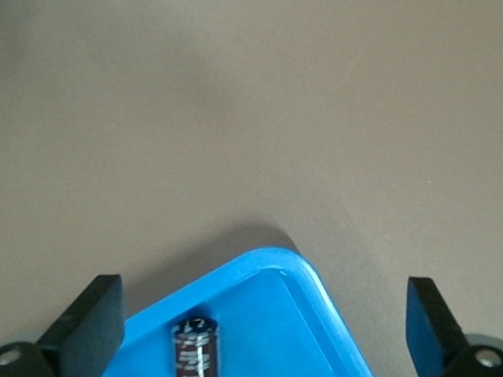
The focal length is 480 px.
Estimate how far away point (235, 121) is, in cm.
33.7
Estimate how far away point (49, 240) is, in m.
0.320
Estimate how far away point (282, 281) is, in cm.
33.9
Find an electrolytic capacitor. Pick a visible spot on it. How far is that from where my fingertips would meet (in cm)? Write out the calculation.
Where the fingertips would meet: pixel (265, 303), depth ≈ 16.4 cm
Electrolytic capacitor: pixel (196, 363), depth ≈ 29.4 cm
Forward = object depth - fingertip depth = 29.4 - 16.4 = 13.0 cm
Right of the fingertips ≈ -5.0 cm
Down from the fingertips ≈ 8.7 cm
Distance = √(forward² + right² + down²) = √(13.0² + (-5.0)² + 8.7²) = 16.4 cm
